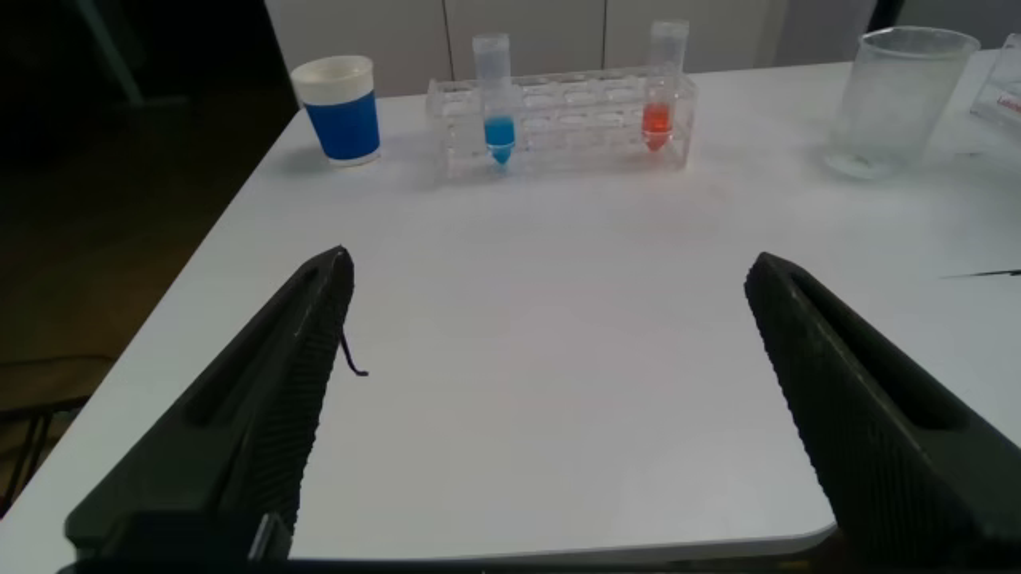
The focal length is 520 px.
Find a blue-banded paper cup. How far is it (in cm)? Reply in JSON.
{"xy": [331, 80], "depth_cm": 46.6}
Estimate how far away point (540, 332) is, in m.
0.333
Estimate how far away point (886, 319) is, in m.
0.321
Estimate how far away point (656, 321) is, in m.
0.333
